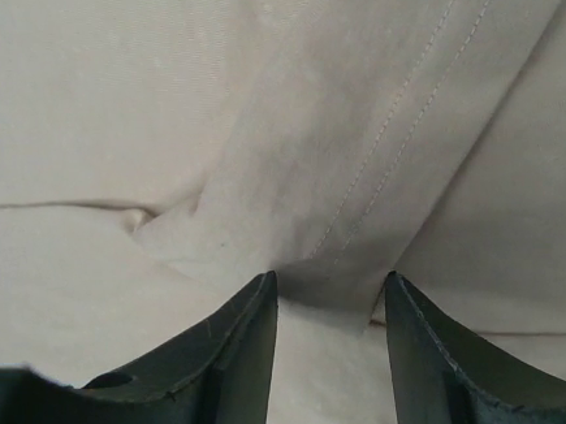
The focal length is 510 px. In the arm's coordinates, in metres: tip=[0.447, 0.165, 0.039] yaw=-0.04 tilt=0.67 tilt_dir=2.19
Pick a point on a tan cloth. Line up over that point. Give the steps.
Tan cloth: at (172, 100)
Spot straight below the gripper: (338, 278)
Gap right in the image ≈ -0.074 m
Gap up in the image ≈ 0.047 m
Image right, in the arm's axes = (cos(yaw), sin(yaw)) = (cos(-0.04), sin(-0.04)) = (0.999, -0.040)
Image up, in the arm's axes = (-sin(yaw), cos(yaw)) = (0.040, 0.999)
Move = gap right · image right + gap up · image up = -0.074 · (0.999, -0.040) + 0.047 · (0.040, 0.999) = (-0.072, 0.050) m
Target = tip + move = (0.447, 0.165) + (-0.072, 0.050) = (0.375, 0.215) m
Distance to move = √((-0.072)² + 0.050²) = 0.088 m
Lined up before the move (within 0.02 m)? 0.088 ≥ 0.02, so no
